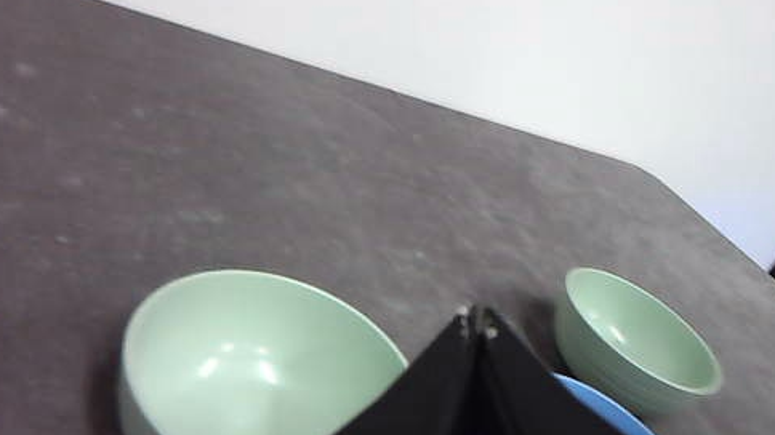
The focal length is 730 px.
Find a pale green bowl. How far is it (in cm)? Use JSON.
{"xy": [604, 349], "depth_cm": 50.9}
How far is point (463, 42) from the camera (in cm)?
94.4
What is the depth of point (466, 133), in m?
0.94
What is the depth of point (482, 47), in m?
0.96
